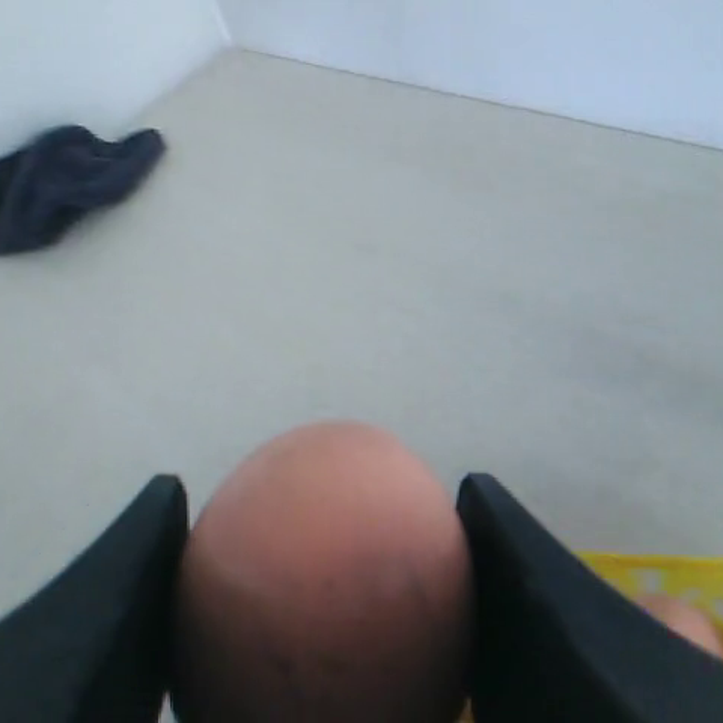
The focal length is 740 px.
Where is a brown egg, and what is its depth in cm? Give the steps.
Location: (324, 595)
Opposite edges: (181, 573), (470, 573)
Span in the image = 470 - 181 = 289 px
Actual span ≈ 3.9 cm
Depth = focal length × actual span / span in the image = 740 × 3.9 / 289 = 10.0 cm
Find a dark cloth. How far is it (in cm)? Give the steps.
Location: (30, 195)
Opposite edges: (36, 137), (80, 219)
Span in the image = √((80 - 36)² + (219 - 137)²) = 93 px
Actual span ≈ 8.5 cm
Depth = focal length × actual span / span in the image = 740 × 8.5 / 93 = 67.6 cm
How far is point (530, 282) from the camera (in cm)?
49.6
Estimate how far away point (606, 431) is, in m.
0.41
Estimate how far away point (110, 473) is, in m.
0.49
